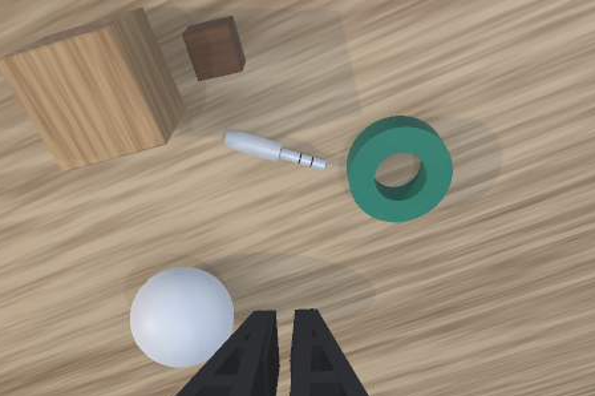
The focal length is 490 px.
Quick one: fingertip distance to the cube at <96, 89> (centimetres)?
16.8cm
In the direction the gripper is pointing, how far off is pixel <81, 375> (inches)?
9.5in
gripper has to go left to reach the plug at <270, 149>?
yes
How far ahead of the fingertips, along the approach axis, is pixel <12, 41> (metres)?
0.178m
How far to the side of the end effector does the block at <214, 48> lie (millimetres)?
43mm to the left
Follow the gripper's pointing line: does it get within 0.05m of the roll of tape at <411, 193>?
no
